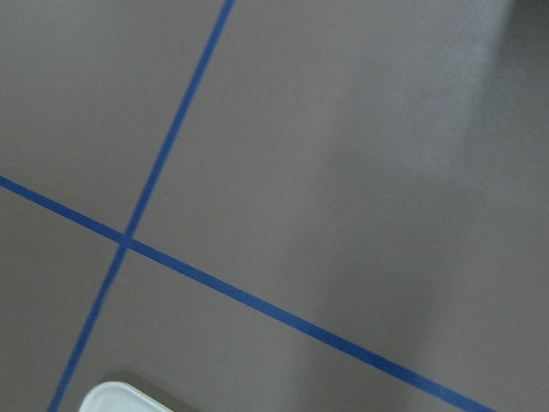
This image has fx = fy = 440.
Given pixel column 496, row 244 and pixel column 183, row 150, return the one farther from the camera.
From the camera's viewpoint, the farther of pixel column 496, row 244 and pixel column 183, row 150 is pixel column 183, row 150.
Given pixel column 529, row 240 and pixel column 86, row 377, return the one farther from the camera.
From the camera's viewpoint, the farther of pixel column 529, row 240 and pixel column 86, row 377 is pixel column 86, row 377.
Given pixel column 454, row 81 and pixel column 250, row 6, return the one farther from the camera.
From the camera's viewpoint, the farther of pixel column 454, row 81 and pixel column 250, row 6 is pixel column 250, row 6.
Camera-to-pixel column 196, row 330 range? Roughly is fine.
The depth of pixel column 196, row 330 is 426 mm.
